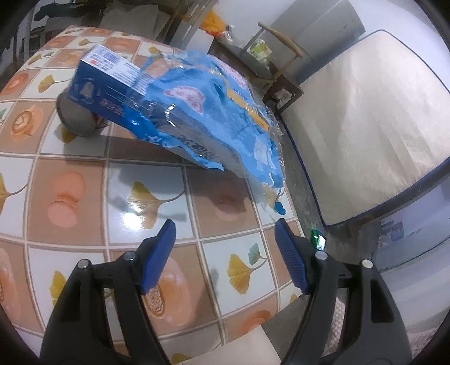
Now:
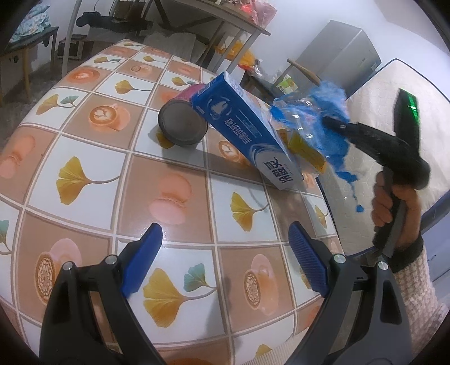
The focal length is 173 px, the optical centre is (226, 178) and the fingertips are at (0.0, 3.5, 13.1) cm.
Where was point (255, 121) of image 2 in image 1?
[130, 95]
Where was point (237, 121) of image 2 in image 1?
[112, 100]
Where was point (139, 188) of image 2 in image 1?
[40, 193]
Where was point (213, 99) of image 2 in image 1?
[79, 83]
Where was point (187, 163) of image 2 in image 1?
[86, 155]
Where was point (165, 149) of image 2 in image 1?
[67, 144]
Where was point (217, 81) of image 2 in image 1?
[78, 62]
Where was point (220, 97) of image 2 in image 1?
[83, 78]
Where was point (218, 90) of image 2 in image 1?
[80, 72]
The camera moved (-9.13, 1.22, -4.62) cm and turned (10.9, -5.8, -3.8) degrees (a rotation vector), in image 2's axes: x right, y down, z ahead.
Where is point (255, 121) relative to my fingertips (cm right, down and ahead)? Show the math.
Match in image 1: (130, 95)
Lens distortion: too large to triangulate
Estimated depth ≈ 18.0 cm
Right of the camera ≈ 3.2 cm
Down from the camera ≈ -6.2 cm
From the fingertips = (right, down, depth) - fingertips = (3.2, -6.2, 18.0) - (0.0, 3.5, 13.1) = (3.2, -9.7, 4.9) cm
Between the fingers? no
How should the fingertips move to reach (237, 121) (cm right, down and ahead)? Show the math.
Match in image 1: (112, 100)
Lens distortion: too large to triangulate
Estimated depth ≈ 18.0 cm
Right of the camera ≈ 1.2 cm
Down from the camera ≈ -6.1 cm
From the fingertips = (right, down, depth) - fingertips = (1.2, -6.1, 18.0) - (0.0, 3.5, 13.1) = (1.2, -9.6, 4.9) cm
Between the fingers? no
